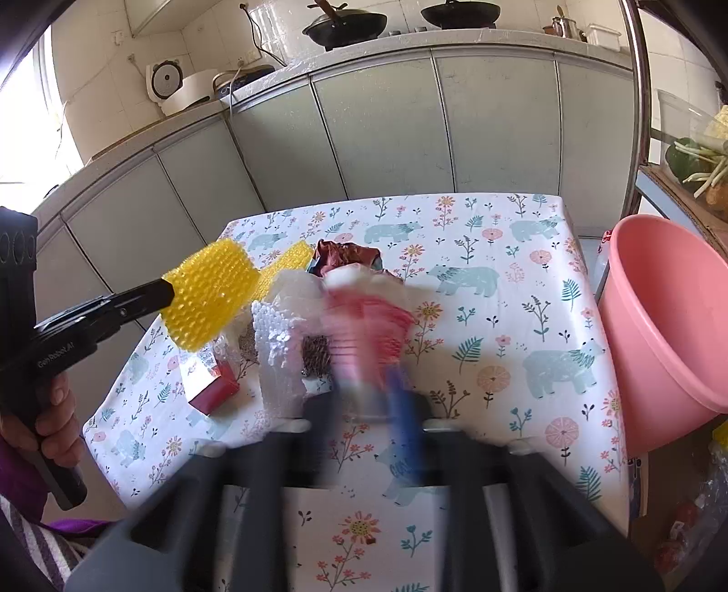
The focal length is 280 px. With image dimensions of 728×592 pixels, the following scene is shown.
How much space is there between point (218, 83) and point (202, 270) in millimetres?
1199

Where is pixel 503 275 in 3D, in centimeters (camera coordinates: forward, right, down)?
(22.9, 12.4, -2.2)

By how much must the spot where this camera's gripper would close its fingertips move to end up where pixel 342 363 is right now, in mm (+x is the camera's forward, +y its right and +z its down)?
(-3, -11, -8)

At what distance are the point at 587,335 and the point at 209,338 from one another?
268 mm

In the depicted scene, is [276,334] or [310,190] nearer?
[276,334]

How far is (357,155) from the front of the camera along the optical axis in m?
0.88

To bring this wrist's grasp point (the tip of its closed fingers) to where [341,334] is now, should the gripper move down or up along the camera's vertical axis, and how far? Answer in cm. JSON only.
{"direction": "up", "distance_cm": 2.0}

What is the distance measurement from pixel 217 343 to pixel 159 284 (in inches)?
3.08

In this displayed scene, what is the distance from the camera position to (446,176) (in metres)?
0.87

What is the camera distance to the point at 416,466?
0.07 metres

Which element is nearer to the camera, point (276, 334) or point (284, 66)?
point (276, 334)

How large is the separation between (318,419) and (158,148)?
0.92 meters

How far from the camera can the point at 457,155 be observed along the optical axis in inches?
31.42

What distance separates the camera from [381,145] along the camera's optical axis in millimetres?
834

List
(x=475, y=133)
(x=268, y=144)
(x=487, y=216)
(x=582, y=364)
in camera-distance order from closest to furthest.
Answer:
(x=582, y=364) → (x=487, y=216) → (x=475, y=133) → (x=268, y=144)

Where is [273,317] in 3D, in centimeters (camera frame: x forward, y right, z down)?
(15.2, -5.2, 0.9)

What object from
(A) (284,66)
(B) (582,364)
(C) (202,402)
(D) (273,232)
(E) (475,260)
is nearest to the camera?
(B) (582,364)

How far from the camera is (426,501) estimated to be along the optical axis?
12.4 centimetres

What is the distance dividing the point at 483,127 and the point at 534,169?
0.23m

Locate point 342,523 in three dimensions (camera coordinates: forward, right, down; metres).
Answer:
(0.123, -0.013, 0.127)

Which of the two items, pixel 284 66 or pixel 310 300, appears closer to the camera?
pixel 310 300

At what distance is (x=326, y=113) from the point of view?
2.554 feet

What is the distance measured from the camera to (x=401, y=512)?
0.12m

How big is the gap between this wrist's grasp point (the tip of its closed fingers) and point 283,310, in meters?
0.06

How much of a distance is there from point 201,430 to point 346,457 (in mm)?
129

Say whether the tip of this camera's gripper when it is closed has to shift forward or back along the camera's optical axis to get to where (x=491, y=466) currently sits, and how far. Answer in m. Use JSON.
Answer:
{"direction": "back", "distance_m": 0.068}

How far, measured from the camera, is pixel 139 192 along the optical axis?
0.55 meters
